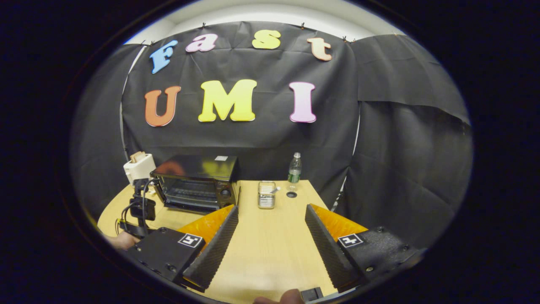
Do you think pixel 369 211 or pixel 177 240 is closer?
pixel 177 240

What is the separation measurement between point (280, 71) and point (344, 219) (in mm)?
894

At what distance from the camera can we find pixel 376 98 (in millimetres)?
577

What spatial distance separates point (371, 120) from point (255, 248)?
97.2 cm

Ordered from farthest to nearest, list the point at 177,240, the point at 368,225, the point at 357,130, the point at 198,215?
the point at 357,130
the point at 368,225
the point at 198,215
the point at 177,240

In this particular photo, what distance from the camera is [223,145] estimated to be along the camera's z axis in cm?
78.9

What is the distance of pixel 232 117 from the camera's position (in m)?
0.760

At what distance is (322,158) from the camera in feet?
2.807

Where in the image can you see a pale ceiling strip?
(270,10)

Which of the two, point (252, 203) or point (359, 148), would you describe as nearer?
point (252, 203)

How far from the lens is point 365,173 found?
71.0 centimetres

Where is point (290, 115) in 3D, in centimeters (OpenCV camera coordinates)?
(12.2, -27.0, 76.9)

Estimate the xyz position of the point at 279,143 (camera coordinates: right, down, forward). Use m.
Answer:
(0.052, -0.079, 0.811)

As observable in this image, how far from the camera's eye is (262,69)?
685 millimetres

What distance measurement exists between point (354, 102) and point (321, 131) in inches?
14.80

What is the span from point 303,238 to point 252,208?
10.77 inches

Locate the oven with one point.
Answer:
[194, 181]

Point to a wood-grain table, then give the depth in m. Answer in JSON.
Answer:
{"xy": [274, 245], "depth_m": 0.365}

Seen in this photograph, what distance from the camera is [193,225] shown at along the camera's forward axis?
0.086m

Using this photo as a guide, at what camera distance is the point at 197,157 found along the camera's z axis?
0.595 meters
